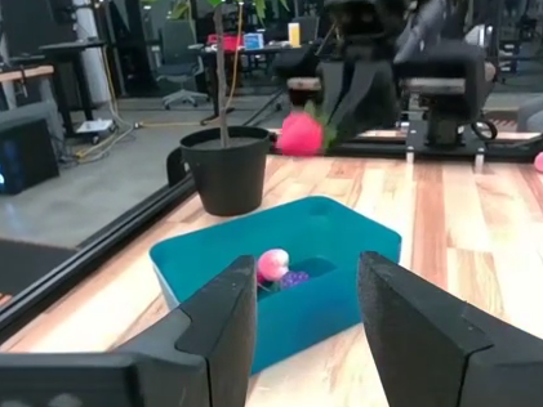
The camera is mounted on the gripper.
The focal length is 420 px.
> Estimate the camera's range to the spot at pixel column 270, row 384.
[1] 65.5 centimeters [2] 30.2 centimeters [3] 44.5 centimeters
2
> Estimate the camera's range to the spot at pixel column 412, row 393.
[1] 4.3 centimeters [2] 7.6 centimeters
2
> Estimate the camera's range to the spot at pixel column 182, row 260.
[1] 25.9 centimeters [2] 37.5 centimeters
2
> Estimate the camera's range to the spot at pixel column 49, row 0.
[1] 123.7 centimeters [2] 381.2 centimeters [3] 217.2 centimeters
2
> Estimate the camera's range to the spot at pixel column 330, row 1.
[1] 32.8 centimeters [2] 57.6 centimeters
1
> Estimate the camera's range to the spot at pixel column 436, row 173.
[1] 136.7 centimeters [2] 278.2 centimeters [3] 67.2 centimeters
3
